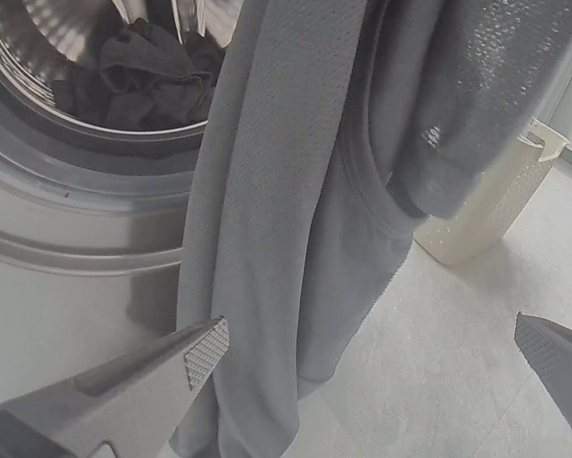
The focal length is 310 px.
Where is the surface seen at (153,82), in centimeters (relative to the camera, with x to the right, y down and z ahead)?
(-13.0, -12.9, 26.3)

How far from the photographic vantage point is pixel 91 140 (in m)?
0.23

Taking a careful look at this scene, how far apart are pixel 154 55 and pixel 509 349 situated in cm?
75.9

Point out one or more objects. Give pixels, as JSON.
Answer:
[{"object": "dark garment", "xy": [354, 46]}]

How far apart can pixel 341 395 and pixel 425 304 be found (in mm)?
268

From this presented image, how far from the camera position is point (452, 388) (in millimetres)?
457

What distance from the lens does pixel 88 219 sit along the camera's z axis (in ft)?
0.70

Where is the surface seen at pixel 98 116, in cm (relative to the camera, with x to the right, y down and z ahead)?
(-17.2, -9.0, 25.0)

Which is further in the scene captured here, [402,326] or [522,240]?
[522,240]

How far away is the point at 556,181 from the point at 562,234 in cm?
61.5

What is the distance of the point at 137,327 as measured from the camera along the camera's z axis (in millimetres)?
320

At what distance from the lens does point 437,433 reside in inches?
15.80

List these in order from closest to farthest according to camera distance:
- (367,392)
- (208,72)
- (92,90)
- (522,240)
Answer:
(92,90) → (208,72) → (367,392) → (522,240)

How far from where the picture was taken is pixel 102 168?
0.21 metres

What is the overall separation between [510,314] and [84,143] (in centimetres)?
80.5

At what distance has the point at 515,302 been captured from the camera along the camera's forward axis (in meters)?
0.61

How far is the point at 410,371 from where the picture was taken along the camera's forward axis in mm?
480

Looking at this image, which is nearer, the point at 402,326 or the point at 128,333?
the point at 128,333
